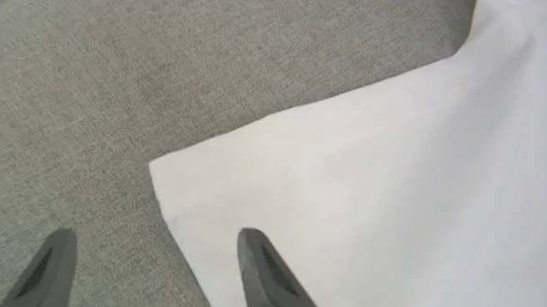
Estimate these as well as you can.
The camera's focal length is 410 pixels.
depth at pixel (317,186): 0.162 m
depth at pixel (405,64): 0.205 m
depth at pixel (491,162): 0.199 m
